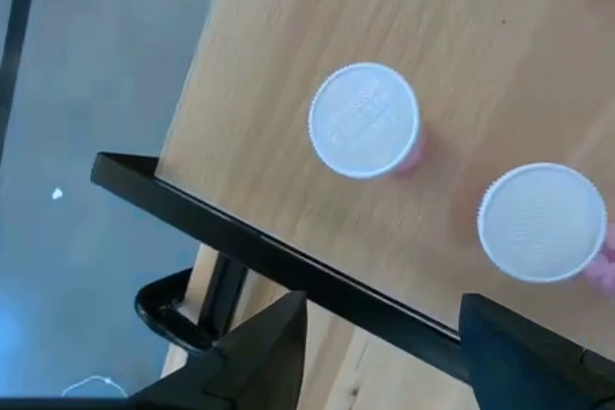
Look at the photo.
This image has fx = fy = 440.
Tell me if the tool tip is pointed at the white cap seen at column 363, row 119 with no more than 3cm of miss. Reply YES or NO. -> NO
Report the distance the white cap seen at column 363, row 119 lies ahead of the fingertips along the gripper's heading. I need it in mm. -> 6
